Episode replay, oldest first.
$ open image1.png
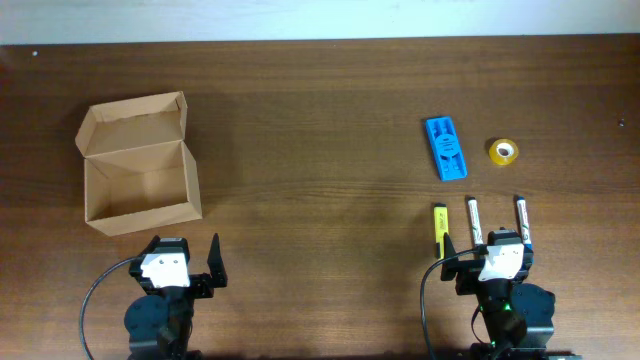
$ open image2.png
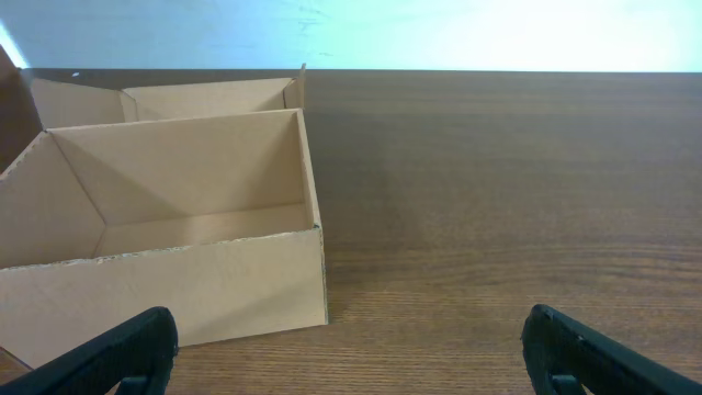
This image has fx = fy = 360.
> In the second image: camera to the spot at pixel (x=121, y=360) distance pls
74 millimeters
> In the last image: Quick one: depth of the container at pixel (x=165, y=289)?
194 millimeters
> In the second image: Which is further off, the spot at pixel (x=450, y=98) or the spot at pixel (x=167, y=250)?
the spot at pixel (x=450, y=98)
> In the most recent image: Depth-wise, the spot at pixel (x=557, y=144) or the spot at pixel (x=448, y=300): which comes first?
the spot at pixel (x=448, y=300)
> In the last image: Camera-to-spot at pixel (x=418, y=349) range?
241 millimeters
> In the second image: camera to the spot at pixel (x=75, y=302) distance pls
189 millimeters
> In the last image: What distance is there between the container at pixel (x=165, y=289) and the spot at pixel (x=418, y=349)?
163 millimeters
